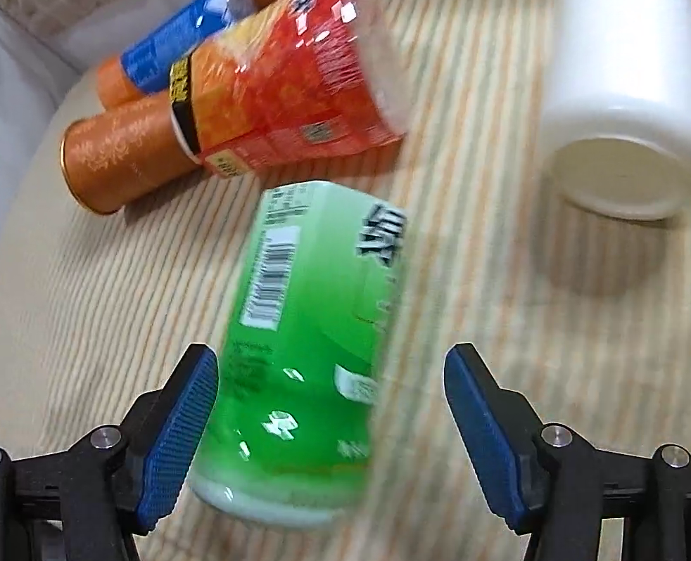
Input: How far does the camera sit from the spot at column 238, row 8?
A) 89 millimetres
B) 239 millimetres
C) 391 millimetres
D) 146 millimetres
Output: B) 239 millimetres
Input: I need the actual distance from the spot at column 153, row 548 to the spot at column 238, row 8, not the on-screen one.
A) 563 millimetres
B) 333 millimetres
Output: B) 333 millimetres
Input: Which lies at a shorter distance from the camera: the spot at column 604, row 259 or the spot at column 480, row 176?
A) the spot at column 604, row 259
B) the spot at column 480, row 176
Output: A) the spot at column 604, row 259
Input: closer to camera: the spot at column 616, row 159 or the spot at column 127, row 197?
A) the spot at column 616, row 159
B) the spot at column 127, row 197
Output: A) the spot at column 616, row 159
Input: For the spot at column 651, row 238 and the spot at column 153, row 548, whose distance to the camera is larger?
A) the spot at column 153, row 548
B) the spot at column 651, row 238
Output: A) the spot at column 153, row 548
